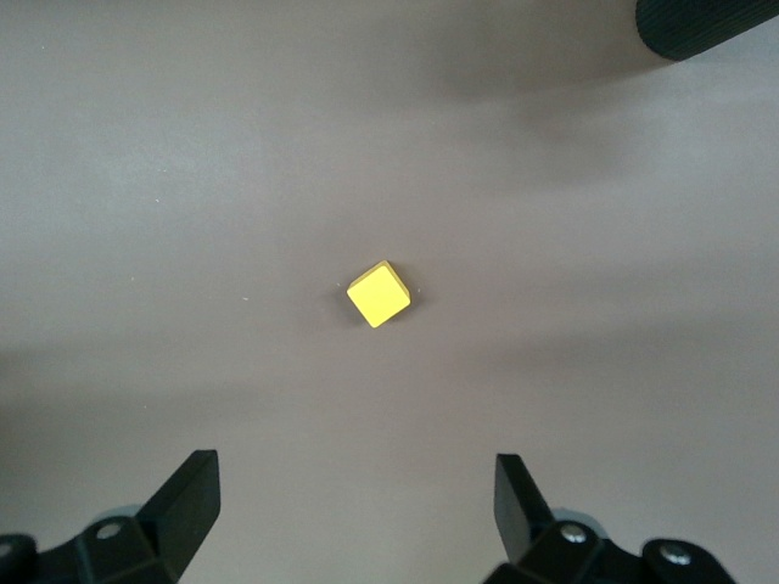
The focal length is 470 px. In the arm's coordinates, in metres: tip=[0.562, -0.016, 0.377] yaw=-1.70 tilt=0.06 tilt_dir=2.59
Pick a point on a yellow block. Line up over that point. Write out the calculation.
Yellow block: at (377, 292)
Spot straight below the gripper: (386, 299)
Error right in the picture ≈ -0.009 m
Error up in the picture ≈ 0.007 m
Picture right, in the arm's axes = (cos(yaw), sin(yaw)) = (cos(-1.70), sin(-1.70)) = (-0.129, -0.992)
Picture up, in the arm's axes = (-sin(yaw), cos(yaw)) = (0.992, -0.129)
Move = error right * picture right + error up * picture up = -0.009 * (-0.129, -0.992) + 0.007 * (0.992, -0.129) = (0.008, 0.008) m
Goal = tip + move = (0.562, -0.016) + (0.008, 0.008) = (0.570, -0.008) m
Distance to move = sqrt(0.008^2 + 0.008^2) = 0.011 m
Lined up to begin with (within 0.02 m)? 0.011 < 0.02, so yes
